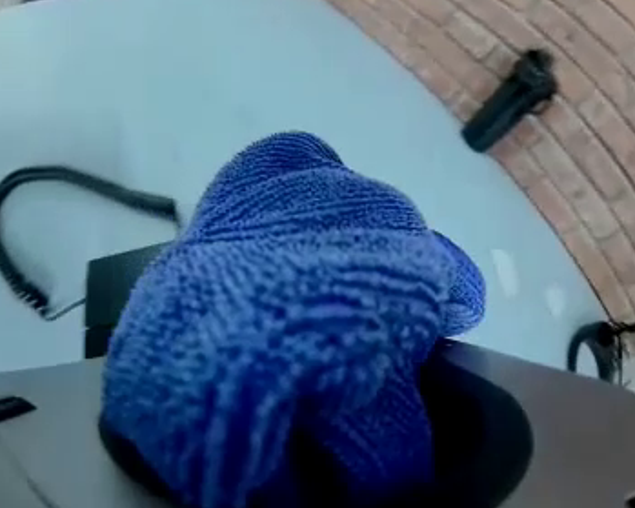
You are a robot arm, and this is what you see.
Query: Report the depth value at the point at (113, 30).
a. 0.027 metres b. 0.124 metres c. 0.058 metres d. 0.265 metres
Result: d
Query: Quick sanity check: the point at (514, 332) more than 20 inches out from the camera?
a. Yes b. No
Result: b
